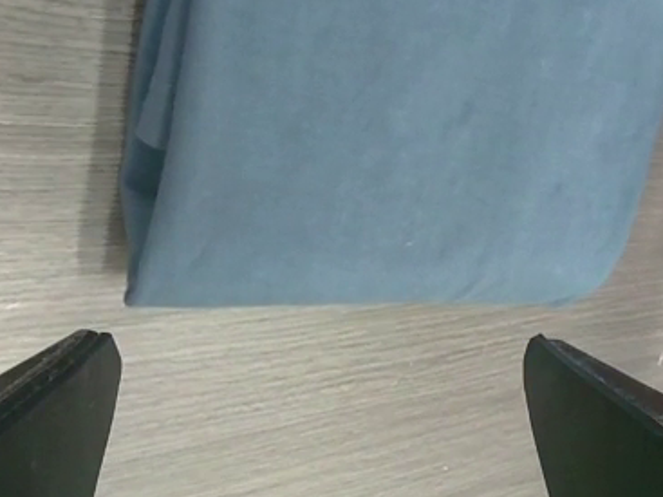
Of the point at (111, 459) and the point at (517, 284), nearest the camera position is the point at (111, 459).
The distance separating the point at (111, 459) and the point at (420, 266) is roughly 0.14 metres.
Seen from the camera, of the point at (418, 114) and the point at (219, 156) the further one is the point at (418, 114).
